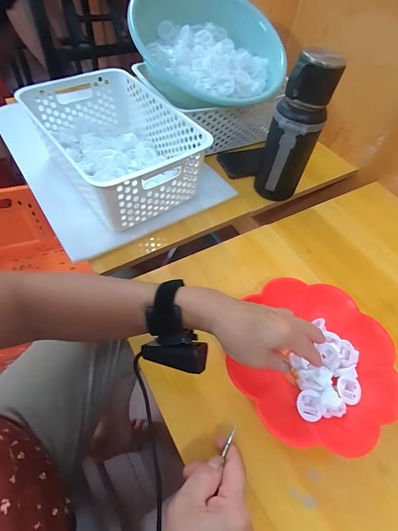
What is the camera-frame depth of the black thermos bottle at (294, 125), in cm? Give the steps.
Opposite edges: (328, 49), (264, 198)
Real size across the line of sight ~ 26.9 cm
Size in pixels = sqrt((328 - 264)**2 + (198 - 49)**2) = 162 px
Focal length ~ 300 px
Distance = focal length * real size / size in pixels = 300 * 26.9 / 162 = 49.8 cm
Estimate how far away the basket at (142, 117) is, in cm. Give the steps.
Opposite edges: (68, 77), (173, 208)
Real size across the line of sight ~ 30.1 cm
Size in pixels = sqrt((173 - 68)**2 + (208 - 77)**2) = 168 px
Distance = focal length * real size / size in pixels = 300 * 30.1 / 168 = 53.8 cm
